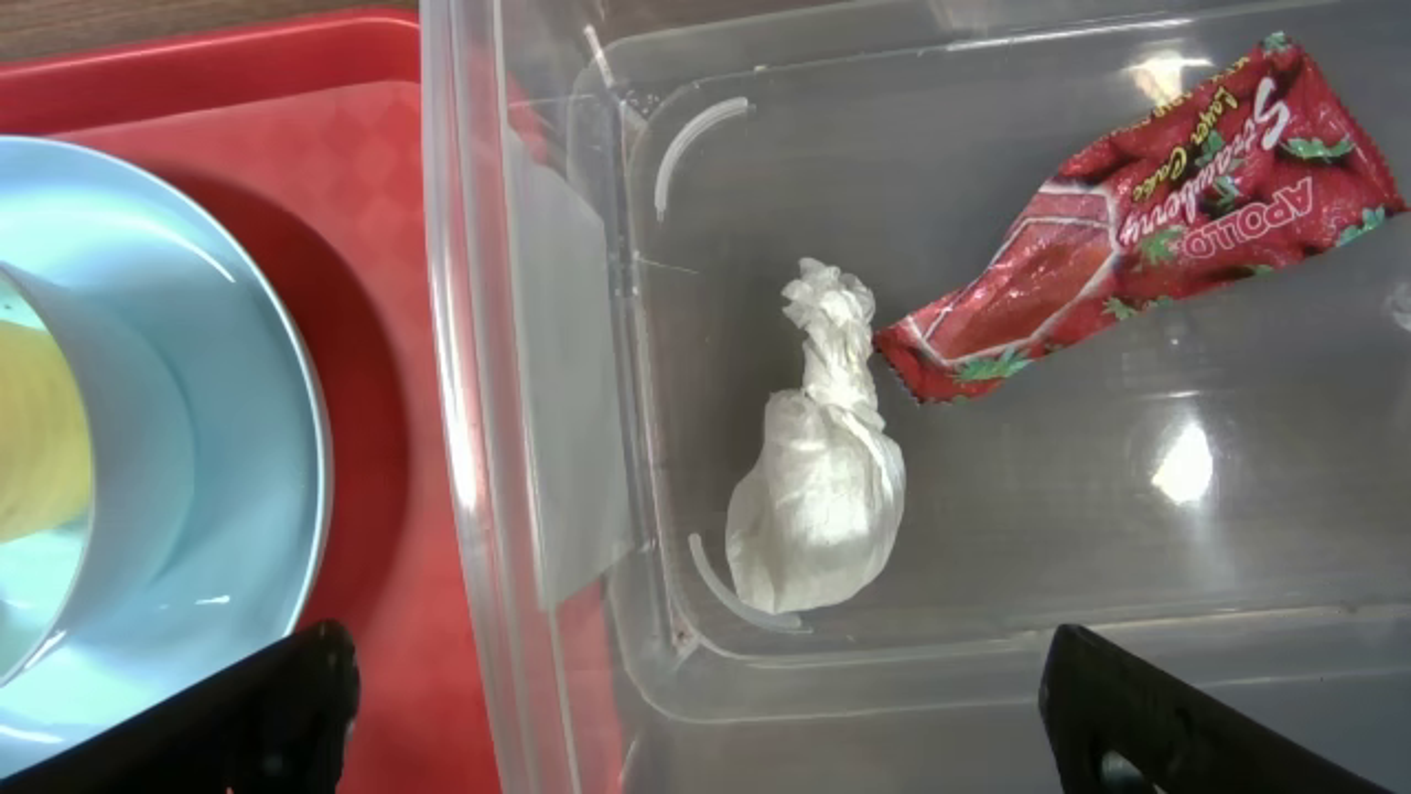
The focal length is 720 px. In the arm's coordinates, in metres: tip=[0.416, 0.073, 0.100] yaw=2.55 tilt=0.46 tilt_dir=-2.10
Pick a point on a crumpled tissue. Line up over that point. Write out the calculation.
Crumpled tissue: at (816, 497)
Where the gripper would land: (712, 530)
Gap right in the picture ~ 0.024 m
Gap up in the picture ~ 0.013 m
Picture right, in the arm's axes = (cos(yaw), sin(yaw)) = (cos(2.55), sin(2.55)) = (-0.830, 0.558)
Picture up, in the arm's axes = (-sin(yaw), cos(yaw)) = (-0.558, -0.830)
Move = gap right * picture right + gap up * picture up = 0.024 * (-0.830, 0.558) + 0.013 * (-0.558, -0.830) = (-0.027, 0.003) m
Goal = tip + move = (0.416, 0.073) + (-0.027, 0.003) = (0.389, 0.076) m
Length of the move = sqrt((-0.027)**2 + 0.003**2) = 0.027 m
Lined up before the move (within 0.02 m)? 0.027 >= 0.02, so no
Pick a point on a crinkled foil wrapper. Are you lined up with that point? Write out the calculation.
Crinkled foil wrapper: at (1125, 210)
Where the gripper would land: (712, 530)
Gap right in the picture ~ 0.105 m
Gap up in the picture ~ 0.085 m
Picture right, in the arm's axes = (cos(yaw), sin(yaw)) = (cos(2.55), sin(2.55)) = (-0.830, 0.558)
Picture up, in the arm's axes = (-sin(yaw), cos(yaw)) = (-0.558, -0.830)
Move = gap right * picture right + gap up * picture up = 0.105 * (-0.830, 0.558) + 0.085 * (-0.558, -0.830) = (-0.135, -0.012) m
Goal = tip + move = (0.416, 0.073) + (-0.135, -0.012) = (0.281, 0.061) m
Length of the move = sqrt((-0.135)**2 + (-0.012)**2) = 0.136 m
Lined up (within 0.02 m)? 0.136 >= 0.02, so no
